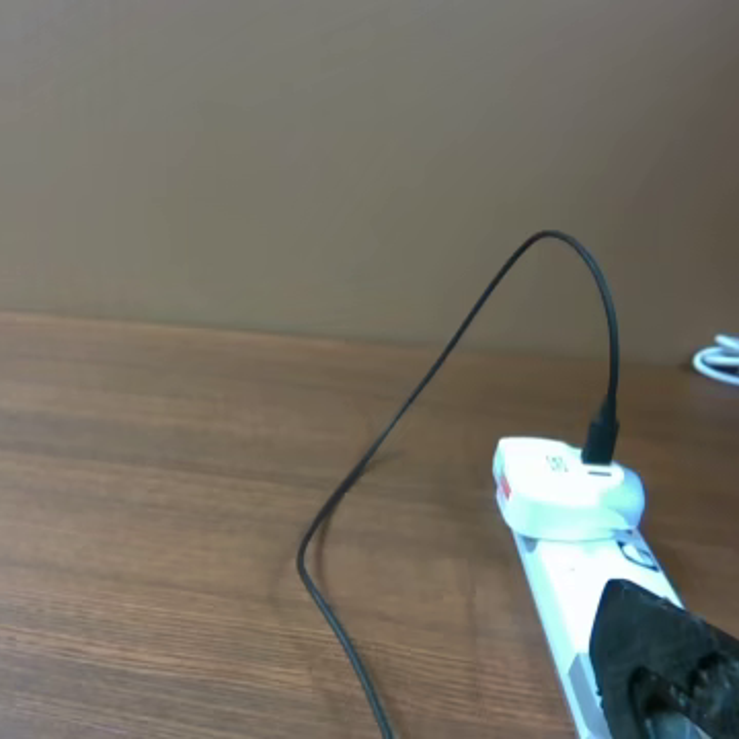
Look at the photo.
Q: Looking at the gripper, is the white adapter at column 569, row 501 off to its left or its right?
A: right
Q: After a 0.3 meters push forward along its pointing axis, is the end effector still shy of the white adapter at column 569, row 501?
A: no
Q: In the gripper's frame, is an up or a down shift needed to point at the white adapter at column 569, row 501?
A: down
